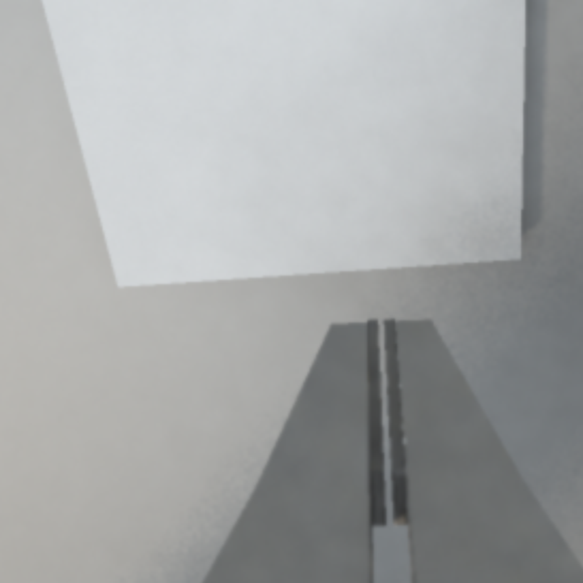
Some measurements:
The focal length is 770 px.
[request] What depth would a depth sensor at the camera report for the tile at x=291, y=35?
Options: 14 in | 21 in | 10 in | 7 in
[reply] 7 in
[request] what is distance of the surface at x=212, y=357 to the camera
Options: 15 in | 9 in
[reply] 9 in
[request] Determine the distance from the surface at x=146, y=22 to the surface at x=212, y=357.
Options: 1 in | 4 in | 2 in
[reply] 4 in
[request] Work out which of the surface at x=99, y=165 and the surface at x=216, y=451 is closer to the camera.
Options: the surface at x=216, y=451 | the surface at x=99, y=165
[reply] the surface at x=99, y=165
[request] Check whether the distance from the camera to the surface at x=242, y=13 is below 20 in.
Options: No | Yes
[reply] Yes
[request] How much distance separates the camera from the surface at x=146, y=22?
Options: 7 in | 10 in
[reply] 7 in
